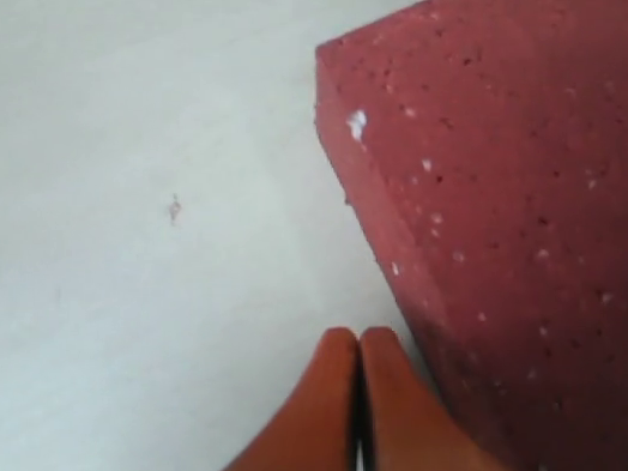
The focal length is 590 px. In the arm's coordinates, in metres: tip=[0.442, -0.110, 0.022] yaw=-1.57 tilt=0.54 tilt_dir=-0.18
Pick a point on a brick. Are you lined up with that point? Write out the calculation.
Brick: at (527, 131)
Spot straight below the gripper: (343, 362)
Offset right in the image ~ 0.031 m
Offset up in the image ~ 0.048 m
Image right, in the arm's axes = (cos(yaw), sin(yaw)) = (cos(-1.57), sin(-1.57)) = (0.001, -1.000)
Image up, in the arm's axes = (-sin(yaw), cos(yaw)) = (1.000, 0.001)
Move = offset right * image right + offset up * image up = 0.031 * (0.001, -1.000) + 0.048 * (1.000, 0.001) = (0.048, -0.031) m
Target = tip + move = (0.442, -0.110) + (0.048, -0.031) = (0.490, -0.141) m
Distance to move = sqrt(0.048**2 + (-0.031)**2) = 0.057 m
Lined up (within 0.02 m)? 0.057 >= 0.02, so no
